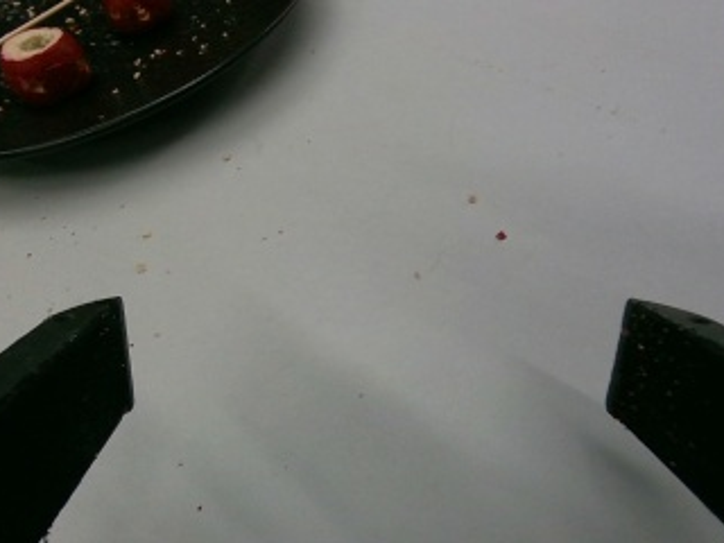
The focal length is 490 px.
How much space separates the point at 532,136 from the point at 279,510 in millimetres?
132

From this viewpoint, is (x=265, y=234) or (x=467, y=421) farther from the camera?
(x=265, y=234)

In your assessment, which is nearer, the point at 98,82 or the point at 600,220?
the point at 600,220

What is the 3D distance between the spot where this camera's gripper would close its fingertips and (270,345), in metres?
0.031

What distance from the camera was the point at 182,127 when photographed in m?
0.183

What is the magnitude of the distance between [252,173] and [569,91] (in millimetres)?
111

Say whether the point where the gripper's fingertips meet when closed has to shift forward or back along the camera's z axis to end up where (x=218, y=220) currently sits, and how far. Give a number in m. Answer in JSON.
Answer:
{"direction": "forward", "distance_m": 0.042}

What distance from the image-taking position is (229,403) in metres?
0.120

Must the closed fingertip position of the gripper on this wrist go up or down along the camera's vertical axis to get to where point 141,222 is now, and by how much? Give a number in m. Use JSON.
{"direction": "up", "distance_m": 0.023}

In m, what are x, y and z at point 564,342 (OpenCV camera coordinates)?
(0.048, 0.017, 0.121)

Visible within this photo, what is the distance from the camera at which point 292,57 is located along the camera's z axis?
20.1 cm

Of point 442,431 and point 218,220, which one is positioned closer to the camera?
point 442,431

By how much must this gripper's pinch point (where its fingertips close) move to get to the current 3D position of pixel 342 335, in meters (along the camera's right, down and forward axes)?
(-0.005, 0.010, 0.015)

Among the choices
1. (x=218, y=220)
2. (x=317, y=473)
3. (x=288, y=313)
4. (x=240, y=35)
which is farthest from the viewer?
(x=240, y=35)

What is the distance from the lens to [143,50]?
0.200 metres

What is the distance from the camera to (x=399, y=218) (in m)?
0.148

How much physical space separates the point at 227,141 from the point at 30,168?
0.260 ft

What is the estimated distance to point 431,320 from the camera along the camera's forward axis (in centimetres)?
12.8

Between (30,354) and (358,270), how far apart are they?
0.292 feet

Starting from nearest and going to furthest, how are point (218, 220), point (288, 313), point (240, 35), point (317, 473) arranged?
1. point (317, 473)
2. point (288, 313)
3. point (218, 220)
4. point (240, 35)

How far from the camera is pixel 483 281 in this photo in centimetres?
13.3

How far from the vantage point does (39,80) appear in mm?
172

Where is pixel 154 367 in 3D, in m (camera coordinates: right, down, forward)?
(-0.056, 0.026, 0.128)

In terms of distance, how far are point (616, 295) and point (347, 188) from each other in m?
0.081

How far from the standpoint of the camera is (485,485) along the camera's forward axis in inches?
4.14

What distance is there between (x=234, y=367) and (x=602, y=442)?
0.087 meters

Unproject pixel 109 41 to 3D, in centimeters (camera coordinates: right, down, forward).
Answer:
(-11.2, -10.2, 20.9)
